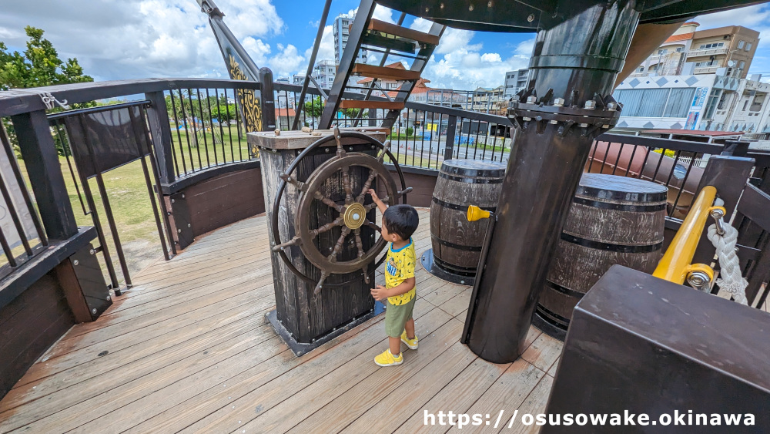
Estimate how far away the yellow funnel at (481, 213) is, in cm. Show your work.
Opposite edges: (466, 214), (492, 214)
Actual size ≈ 13.5 cm
Size in the image = 492 - 466 = 26 px
Focal length ≈ 310 px
Depth = focal length × actual size / size in the image = 310 × 13.5 / 26 = 161.0 cm
